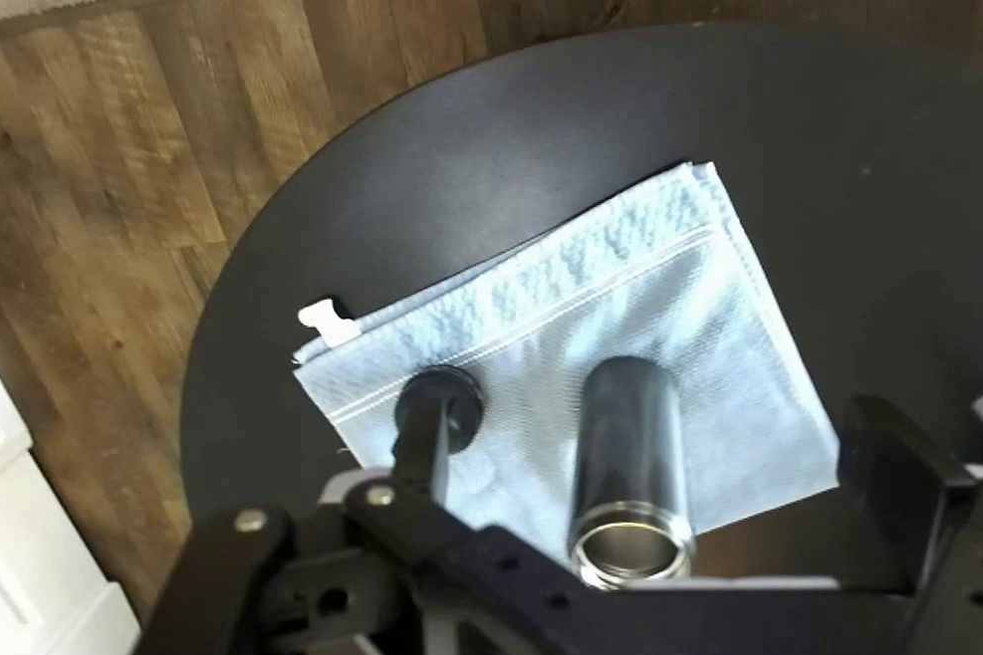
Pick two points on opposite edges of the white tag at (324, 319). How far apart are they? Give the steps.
Physical size ≈ 4.5 cm
Edge pixels: (310, 305), (347, 341)
Size in pixels = √((347 − 310)² + (341 − 305)²) = 52 px
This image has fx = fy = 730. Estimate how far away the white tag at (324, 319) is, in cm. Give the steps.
Distance = focal length × physical size ÷ size in pixels = 730 × 4.5 ÷ 52 = 63.2 cm
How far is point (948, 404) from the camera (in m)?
0.564
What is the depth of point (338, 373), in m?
0.670
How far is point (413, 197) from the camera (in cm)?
58.6
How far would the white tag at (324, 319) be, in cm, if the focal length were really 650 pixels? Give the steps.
Distance = focal length × physical size ÷ size in pixels = 650 × 4.5 ÷ 52 = 56.2 cm
